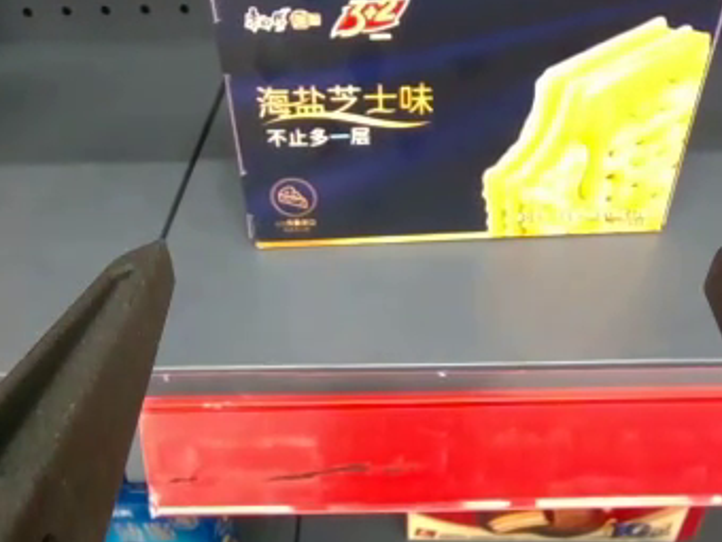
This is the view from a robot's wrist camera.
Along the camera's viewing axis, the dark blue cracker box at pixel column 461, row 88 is 24.4cm out.
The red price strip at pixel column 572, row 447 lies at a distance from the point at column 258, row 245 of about 14.4cm.
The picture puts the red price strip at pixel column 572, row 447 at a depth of 22.1cm.
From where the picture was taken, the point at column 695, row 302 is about 24.3cm away.
